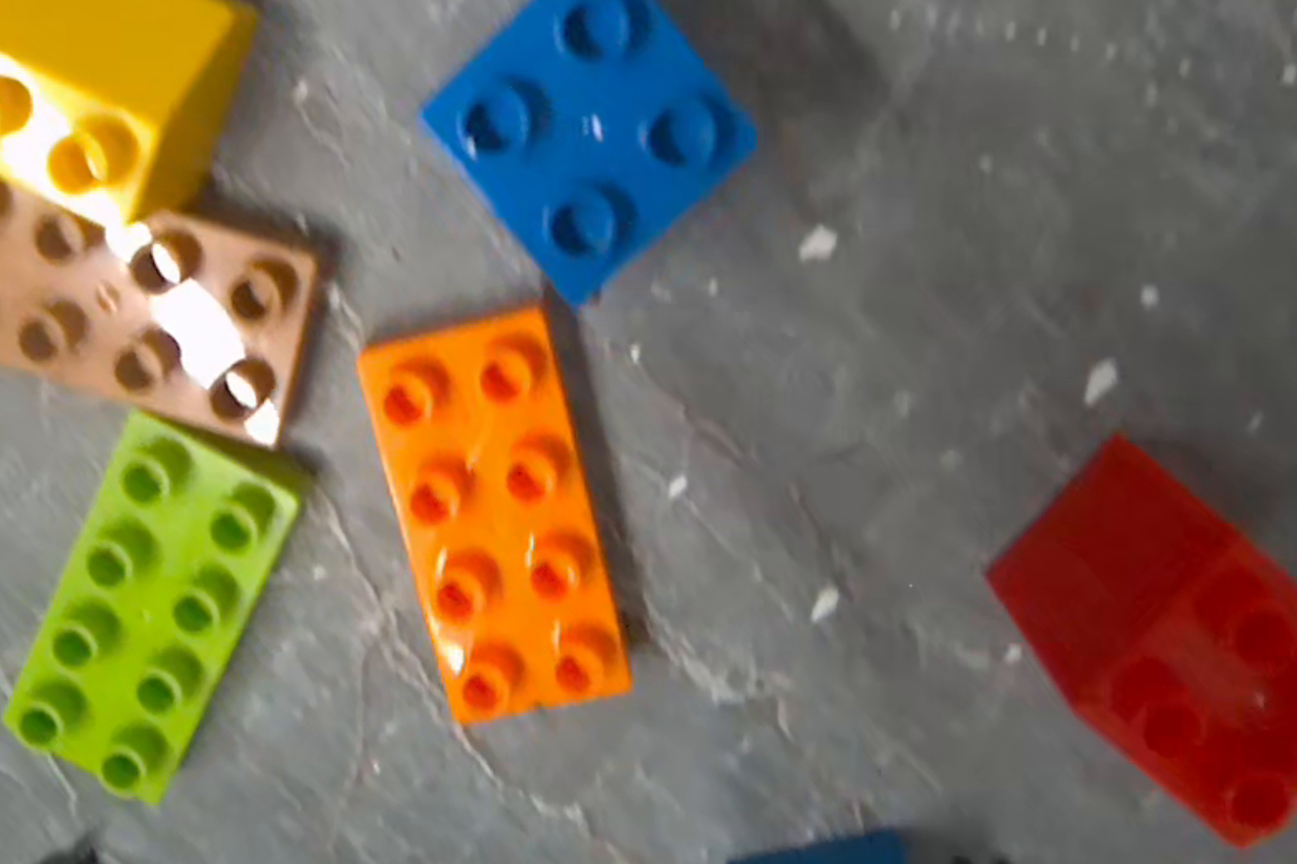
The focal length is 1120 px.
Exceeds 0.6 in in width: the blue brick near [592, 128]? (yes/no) yes
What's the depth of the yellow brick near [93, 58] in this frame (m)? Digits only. 0.159
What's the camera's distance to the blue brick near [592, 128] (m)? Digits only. 0.142
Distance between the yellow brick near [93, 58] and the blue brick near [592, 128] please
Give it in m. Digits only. 0.073
